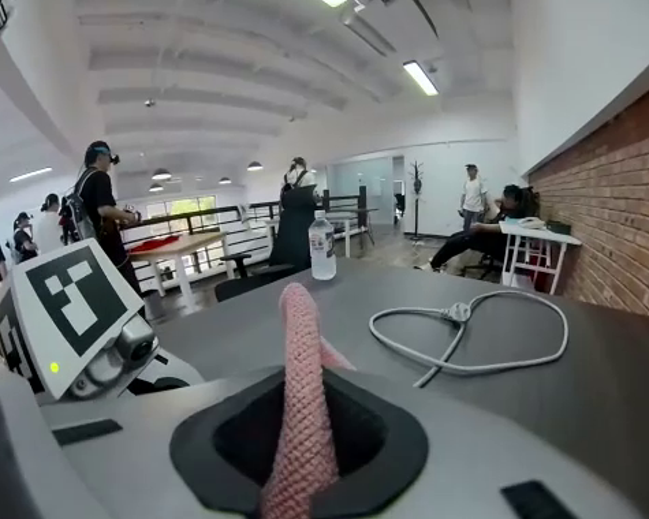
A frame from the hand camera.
Looking through the camera, the point at (466, 111) is about 3.3 m away.
The picture puts the point at (238, 366) at a depth of 0.3 m.
Seen from the camera, the point at (418, 235) lies at a depth of 5.0 m.
Out of the point at (478, 213) and the cloth near (301, 421), closest to the camera is the cloth near (301, 421).
The 3D distance between the point at (478, 213) and the point at (252, 105) comes to 5.4 m.
Along the camera's viewing axis, the point at (253, 105) is 3.9 m out.
From where the picture was taken, the point at (252, 105) is about 3.9 m away.
